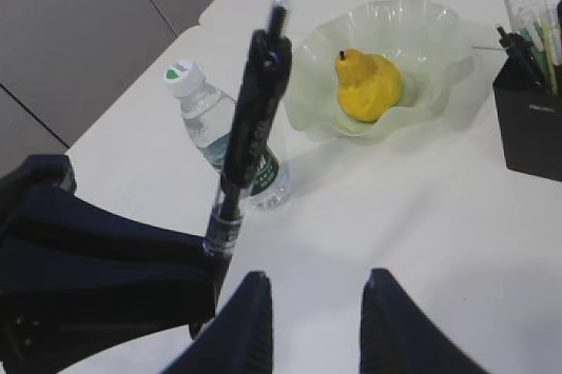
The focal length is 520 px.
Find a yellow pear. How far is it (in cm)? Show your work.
Position in the image: (370, 81)
Edge pixels: (369, 54), (369, 121)
Size in the image = 121 - 54 = 67 px
True size ≈ 7.2 cm
Distance from the camera = focal length × true size / size in the image = 520 × 7.2 / 67 = 55.9 cm
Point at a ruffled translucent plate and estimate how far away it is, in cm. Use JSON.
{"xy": [414, 33], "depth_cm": 62.0}
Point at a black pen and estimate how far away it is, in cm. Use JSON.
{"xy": [512, 43], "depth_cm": 41.7}
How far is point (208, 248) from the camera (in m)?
0.221
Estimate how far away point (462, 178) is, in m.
0.493
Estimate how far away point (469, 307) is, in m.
0.410
